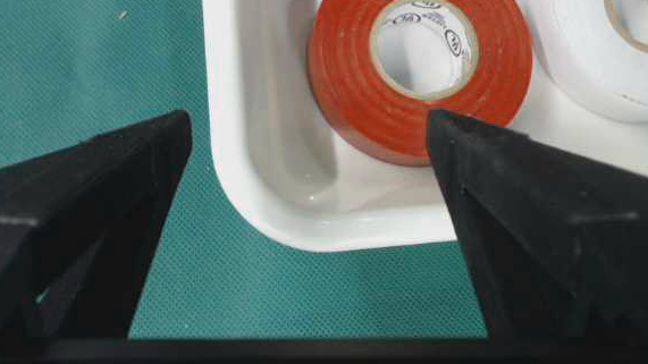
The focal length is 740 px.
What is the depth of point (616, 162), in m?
0.257
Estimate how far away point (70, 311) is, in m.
0.119
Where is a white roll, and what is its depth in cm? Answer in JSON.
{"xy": [602, 3], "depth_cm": 25.2}
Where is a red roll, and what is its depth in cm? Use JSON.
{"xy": [375, 113], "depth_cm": 23.0}
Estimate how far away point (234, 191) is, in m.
0.193
